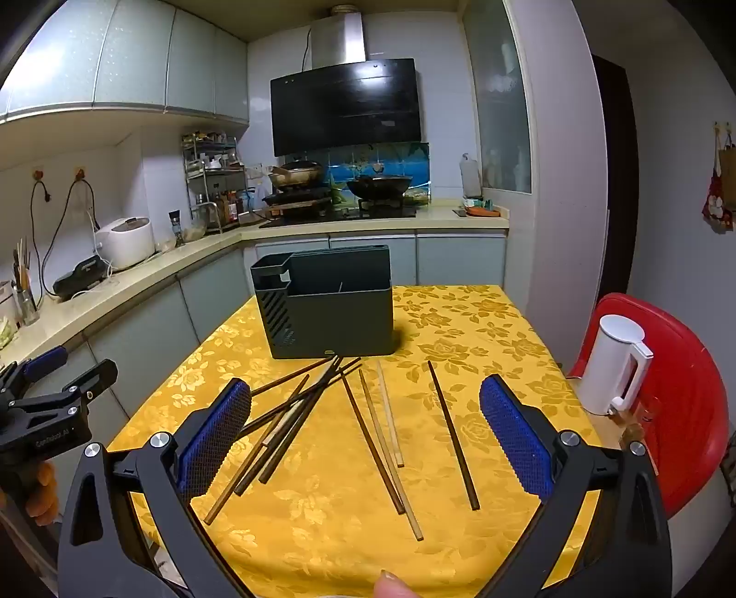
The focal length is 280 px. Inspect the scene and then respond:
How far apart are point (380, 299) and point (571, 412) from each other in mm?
321

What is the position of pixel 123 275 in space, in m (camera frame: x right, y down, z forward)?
(-0.929, -0.103, 0.786)

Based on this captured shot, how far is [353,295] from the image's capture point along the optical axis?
16.23 inches

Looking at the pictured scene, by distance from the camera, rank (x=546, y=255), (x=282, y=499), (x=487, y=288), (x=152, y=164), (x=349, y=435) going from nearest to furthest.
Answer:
(x=282, y=499), (x=349, y=435), (x=487, y=288), (x=546, y=255), (x=152, y=164)

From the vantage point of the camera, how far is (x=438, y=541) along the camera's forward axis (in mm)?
176

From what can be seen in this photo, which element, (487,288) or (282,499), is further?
(487,288)

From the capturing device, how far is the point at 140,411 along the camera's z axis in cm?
32.7

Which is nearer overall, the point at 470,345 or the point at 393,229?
the point at 470,345

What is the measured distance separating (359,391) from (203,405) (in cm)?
23.9

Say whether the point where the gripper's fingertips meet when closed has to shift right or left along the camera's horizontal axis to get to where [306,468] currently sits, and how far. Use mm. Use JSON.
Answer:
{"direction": "left", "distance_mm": 65}

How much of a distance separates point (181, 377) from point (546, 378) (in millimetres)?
601

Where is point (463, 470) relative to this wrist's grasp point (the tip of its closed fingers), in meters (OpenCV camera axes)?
(0.100, 0.138, 0.114)

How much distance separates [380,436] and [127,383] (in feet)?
2.594

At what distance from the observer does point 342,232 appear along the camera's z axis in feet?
3.829

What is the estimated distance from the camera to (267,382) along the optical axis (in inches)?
16.07

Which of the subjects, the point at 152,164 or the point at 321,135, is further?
the point at 321,135

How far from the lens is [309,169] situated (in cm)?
127.4

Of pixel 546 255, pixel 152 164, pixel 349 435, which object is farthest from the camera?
pixel 152 164

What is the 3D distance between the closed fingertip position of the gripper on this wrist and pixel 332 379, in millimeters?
294

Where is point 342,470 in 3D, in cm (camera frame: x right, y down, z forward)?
(-2.5, 17.8, 26.2)

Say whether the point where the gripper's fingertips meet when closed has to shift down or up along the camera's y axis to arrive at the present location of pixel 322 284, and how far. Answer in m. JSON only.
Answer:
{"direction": "up", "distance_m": 0.064}

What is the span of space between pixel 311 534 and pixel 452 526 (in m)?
0.129

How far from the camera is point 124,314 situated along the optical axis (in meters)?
0.612

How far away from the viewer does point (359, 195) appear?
1.319m

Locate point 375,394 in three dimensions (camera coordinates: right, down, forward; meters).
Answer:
(0.013, 0.126, 0.372)

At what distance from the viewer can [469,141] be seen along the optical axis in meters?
1.379

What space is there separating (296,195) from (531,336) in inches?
46.03
